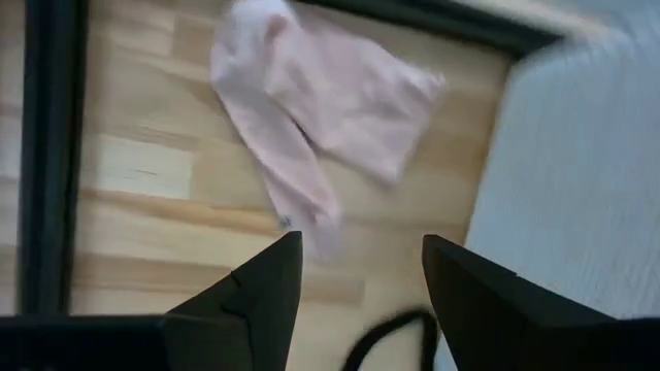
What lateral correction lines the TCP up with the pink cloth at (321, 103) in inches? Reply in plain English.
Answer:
0.7 inches left, roughly.
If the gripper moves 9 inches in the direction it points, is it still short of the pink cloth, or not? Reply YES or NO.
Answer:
NO
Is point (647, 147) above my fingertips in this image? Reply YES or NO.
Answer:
YES.
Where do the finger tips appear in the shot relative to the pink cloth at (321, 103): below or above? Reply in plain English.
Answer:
The finger tips appear below the pink cloth at (321, 103) in the shot.
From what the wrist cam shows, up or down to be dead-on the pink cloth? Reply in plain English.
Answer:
Head up to aim at the pink cloth.
